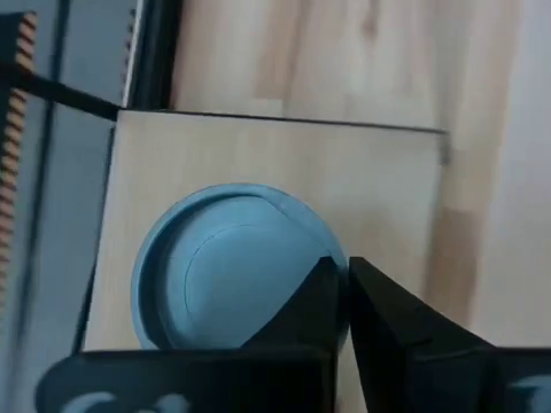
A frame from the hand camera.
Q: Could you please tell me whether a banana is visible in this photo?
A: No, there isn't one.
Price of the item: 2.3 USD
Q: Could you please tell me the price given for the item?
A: 2.3 USD
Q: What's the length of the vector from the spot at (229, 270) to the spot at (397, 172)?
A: 3.8 in
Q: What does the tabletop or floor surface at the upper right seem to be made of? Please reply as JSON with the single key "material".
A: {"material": "wood"}
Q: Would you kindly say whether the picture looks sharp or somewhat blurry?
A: Somewhat blurry
